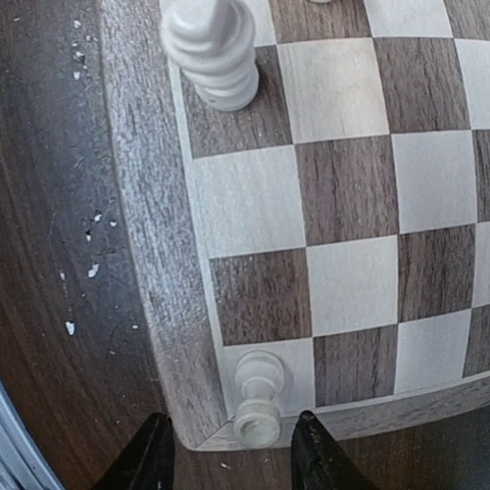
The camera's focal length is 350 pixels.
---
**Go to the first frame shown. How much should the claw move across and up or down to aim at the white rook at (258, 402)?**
0.7 cm right / 1.1 cm up.

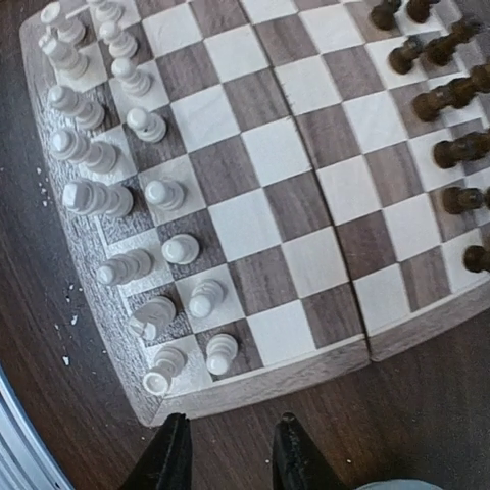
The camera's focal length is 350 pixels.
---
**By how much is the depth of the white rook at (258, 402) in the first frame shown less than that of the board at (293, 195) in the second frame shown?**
8.6 cm.

